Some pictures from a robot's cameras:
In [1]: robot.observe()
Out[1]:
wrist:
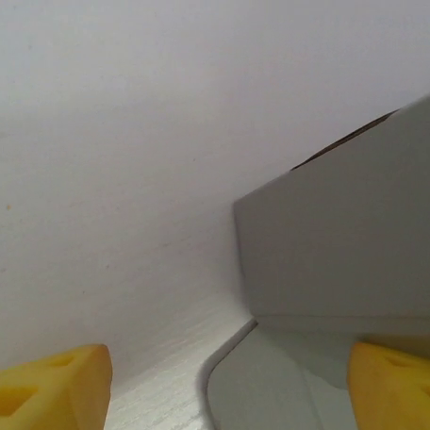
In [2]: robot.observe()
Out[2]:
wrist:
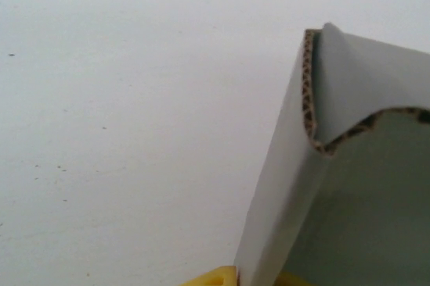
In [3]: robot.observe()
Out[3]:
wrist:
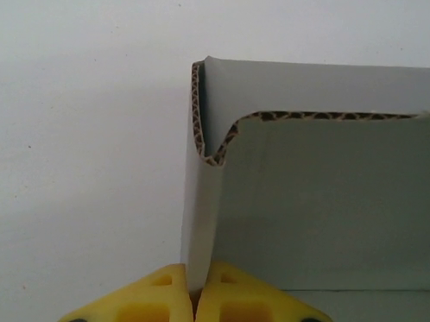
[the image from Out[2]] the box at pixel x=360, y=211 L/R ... Right
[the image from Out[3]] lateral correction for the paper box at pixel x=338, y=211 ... Right
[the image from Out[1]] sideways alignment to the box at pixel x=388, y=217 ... Right by 34 mm
